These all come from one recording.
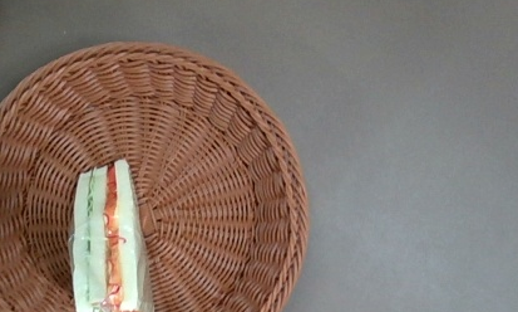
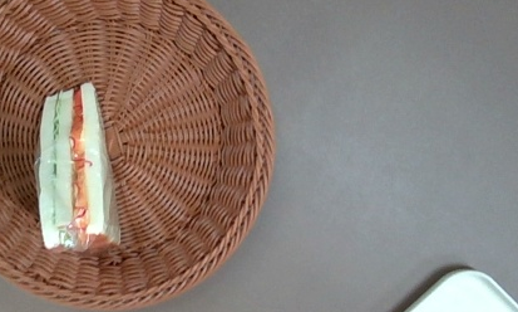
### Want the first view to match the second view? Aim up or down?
Down.

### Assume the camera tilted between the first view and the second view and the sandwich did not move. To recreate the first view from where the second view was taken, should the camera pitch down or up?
Up.

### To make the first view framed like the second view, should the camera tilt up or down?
Down.

